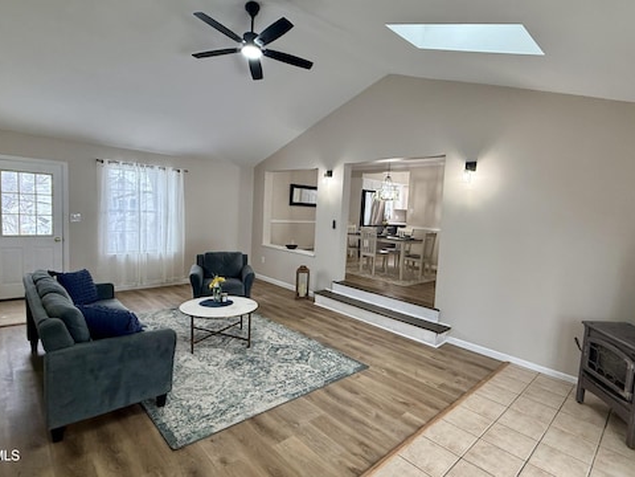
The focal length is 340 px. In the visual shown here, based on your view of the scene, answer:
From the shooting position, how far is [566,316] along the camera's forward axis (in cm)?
323

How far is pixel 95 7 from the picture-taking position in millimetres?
2909

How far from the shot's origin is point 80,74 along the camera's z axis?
376 centimetres

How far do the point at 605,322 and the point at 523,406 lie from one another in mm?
974

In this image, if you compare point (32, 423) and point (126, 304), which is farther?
point (126, 304)

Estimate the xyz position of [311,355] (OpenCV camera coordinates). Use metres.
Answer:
(-0.05, 1.22, 3.58)

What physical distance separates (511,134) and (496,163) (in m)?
0.32

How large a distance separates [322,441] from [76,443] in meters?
1.57

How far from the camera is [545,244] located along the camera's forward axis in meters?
3.35

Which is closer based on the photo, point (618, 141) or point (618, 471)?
point (618, 471)

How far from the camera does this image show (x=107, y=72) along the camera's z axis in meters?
3.77

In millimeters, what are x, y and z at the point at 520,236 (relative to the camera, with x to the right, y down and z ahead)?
(2138, -19, 3515)

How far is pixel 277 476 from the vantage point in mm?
1997

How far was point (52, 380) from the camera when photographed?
84.0 inches

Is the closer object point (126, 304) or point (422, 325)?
point (422, 325)

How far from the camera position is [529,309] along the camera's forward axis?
11.4ft

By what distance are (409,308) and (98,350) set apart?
11.5 ft

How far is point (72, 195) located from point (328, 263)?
417 centimetres

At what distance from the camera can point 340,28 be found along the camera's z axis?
3.10 meters

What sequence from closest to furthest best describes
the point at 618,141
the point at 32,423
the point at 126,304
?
the point at 32,423 < the point at 618,141 < the point at 126,304

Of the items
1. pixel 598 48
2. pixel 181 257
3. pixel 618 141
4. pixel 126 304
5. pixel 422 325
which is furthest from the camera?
pixel 181 257

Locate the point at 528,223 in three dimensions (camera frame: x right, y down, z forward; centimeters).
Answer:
(218, -16, 345)

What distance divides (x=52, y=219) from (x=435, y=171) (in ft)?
23.6
